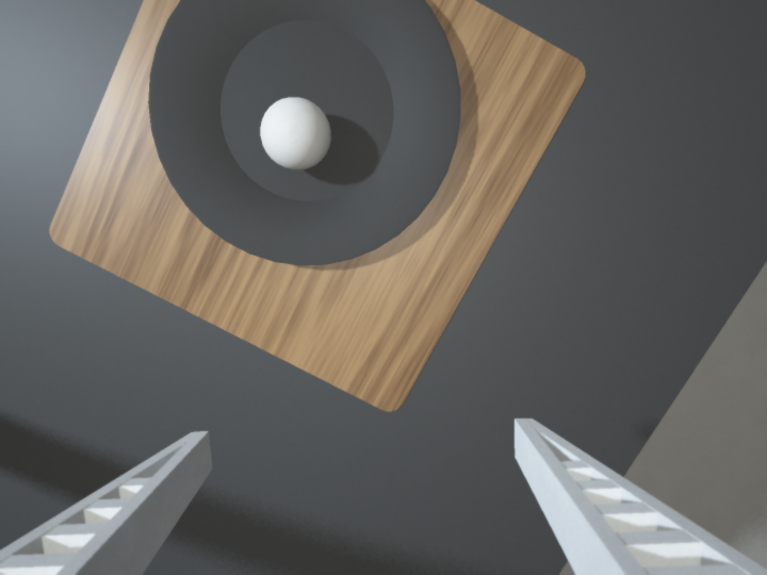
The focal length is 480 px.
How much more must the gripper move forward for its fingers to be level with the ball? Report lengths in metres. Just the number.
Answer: 0.18
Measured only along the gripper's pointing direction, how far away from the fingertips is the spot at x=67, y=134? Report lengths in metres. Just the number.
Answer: 0.24
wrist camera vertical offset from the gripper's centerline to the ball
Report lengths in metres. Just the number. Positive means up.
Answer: 0.12
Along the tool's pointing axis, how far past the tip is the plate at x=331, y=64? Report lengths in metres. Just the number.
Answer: 0.23
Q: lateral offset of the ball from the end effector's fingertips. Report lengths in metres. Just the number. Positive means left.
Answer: 0.05
